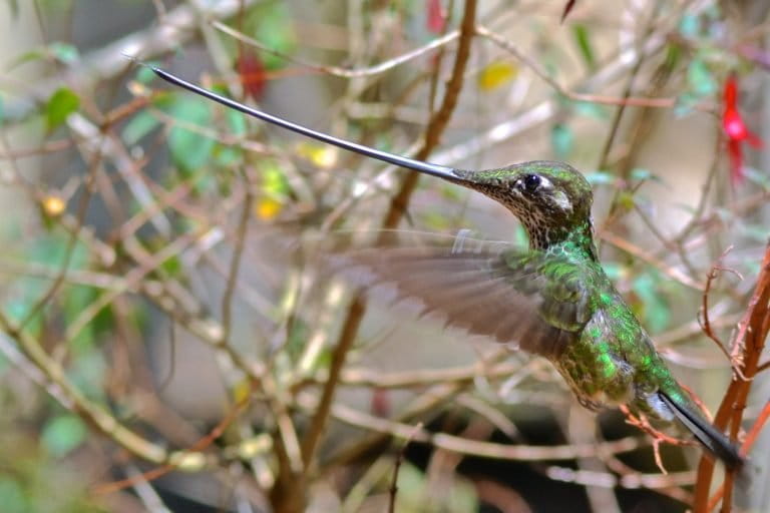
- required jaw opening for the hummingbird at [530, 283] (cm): 5
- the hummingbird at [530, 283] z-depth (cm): 37
